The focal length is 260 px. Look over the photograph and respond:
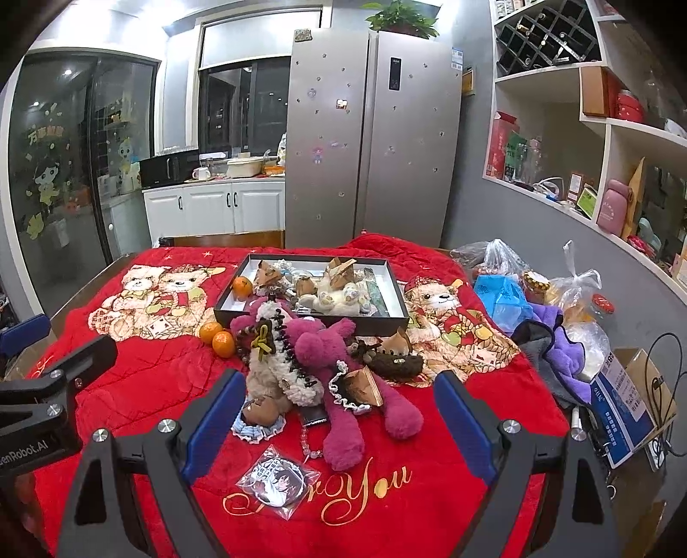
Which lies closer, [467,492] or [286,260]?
[467,492]

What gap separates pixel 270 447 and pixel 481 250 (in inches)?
29.20

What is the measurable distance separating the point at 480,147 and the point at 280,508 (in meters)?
1.45

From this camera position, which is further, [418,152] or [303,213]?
[303,213]

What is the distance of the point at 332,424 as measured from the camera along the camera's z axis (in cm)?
26.6

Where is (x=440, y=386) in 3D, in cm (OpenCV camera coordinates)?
(4.6, 4.1, 10.9)

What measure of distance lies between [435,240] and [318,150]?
82.7 centimetres

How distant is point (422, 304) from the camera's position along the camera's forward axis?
0.50 meters

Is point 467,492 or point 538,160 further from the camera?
point 538,160

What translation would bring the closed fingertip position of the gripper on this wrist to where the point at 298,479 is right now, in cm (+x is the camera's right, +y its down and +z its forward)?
(-4.1, 14.8, 8.9)

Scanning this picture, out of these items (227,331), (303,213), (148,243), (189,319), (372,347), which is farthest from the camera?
(148,243)

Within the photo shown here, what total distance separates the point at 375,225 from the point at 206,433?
1.44 meters

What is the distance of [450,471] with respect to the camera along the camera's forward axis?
225 mm

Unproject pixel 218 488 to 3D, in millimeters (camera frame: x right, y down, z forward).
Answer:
(-124, 198, 198)

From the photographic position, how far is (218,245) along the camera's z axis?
2.595ft

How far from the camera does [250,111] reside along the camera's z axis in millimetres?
1767

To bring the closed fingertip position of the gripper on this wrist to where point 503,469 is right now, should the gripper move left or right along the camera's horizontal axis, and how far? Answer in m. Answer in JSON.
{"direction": "right", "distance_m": 0.047}

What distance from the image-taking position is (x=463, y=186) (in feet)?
4.00

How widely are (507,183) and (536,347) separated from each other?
0.81 m

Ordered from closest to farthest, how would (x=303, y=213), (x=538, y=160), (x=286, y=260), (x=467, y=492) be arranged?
(x=467, y=492) < (x=286, y=260) < (x=538, y=160) < (x=303, y=213)

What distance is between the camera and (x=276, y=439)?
262 mm

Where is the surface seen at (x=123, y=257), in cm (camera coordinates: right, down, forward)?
(-72.6, -13.3, 66.4)

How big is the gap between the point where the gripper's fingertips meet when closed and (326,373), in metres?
0.17

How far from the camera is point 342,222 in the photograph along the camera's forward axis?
4.674 feet

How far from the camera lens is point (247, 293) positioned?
477mm

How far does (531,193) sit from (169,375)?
111.0 cm

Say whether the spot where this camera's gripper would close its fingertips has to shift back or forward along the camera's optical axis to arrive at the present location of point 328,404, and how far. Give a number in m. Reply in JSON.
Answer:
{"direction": "forward", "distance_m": 0.149}
